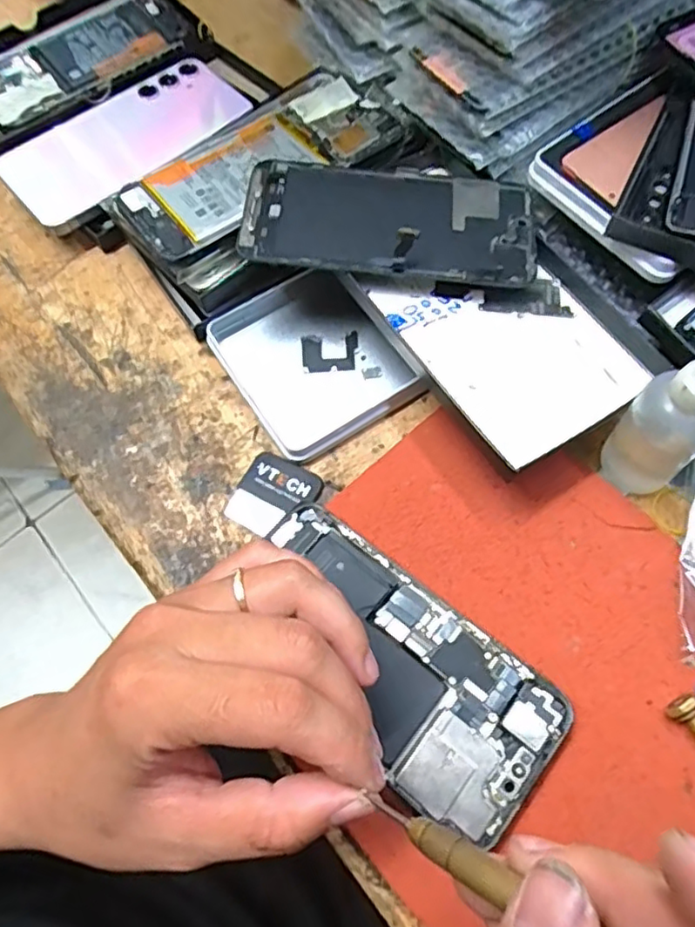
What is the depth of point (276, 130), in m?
0.375
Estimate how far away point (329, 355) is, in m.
0.348
